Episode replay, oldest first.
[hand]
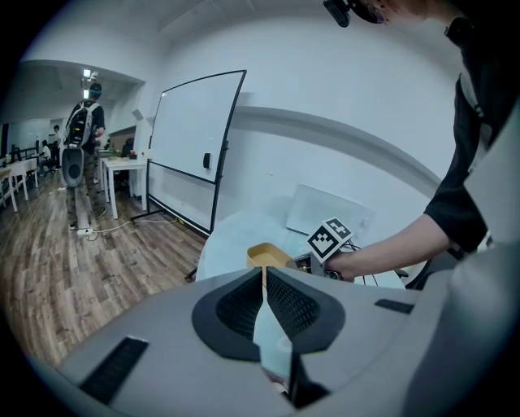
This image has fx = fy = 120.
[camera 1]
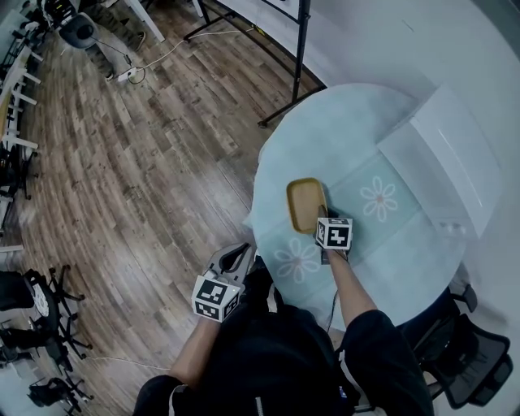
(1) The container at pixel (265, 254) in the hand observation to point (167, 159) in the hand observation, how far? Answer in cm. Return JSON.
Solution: {"estimate_cm": 134.0}
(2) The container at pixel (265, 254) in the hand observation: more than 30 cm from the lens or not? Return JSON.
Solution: {"estimate": true}
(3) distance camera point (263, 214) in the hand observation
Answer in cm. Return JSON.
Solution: {"estimate_cm": 79.3}
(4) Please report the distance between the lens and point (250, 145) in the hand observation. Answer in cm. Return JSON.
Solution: {"estimate_cm": 102.9}
